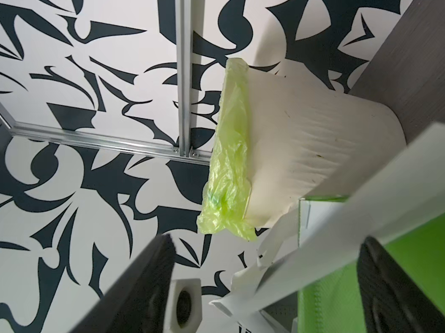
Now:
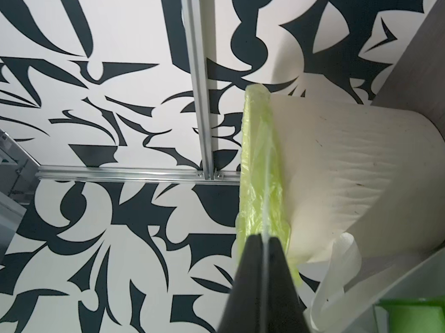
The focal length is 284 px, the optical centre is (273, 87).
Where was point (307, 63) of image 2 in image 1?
[289, 50]
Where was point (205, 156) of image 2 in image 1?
[182, 133]
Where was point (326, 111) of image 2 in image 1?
[298, 88]
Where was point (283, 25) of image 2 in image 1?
[269, 8]
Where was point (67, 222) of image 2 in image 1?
[36, 180]
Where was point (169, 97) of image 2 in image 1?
[152, 66]
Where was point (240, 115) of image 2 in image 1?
[220, 93]
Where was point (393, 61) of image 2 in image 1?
[368, 58]
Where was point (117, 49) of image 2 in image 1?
[106, 9]
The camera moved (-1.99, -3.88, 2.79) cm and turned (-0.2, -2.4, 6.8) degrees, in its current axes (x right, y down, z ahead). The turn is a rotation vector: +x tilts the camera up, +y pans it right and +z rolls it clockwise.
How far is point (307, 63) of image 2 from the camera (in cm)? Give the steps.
Match in image 1: (289, 50)
Lens distortion: small
Corrected for the turn = (289, 50) rotated by (0.2, 2.4, -6.8) degrees = (296, 47)
Disparity in y = 47 - 63 = -16 px
Pixels from centre = 47 - 87 = -40 px
Depth = (focal length * move down - pixels from centre * move ahead) / disparity = (284 * (-3.88) - (-40) * 2.79) / (-16) = (-1101.92 - (-111.6)) / (-16) = -990.32 / (-16) = 61.9 cm
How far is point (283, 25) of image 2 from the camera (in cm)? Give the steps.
Match in image 1: (269, 8)
Lens distortion: small, but non-square pixels can throw off triangulation
Estimated depth: about 53.7 cm
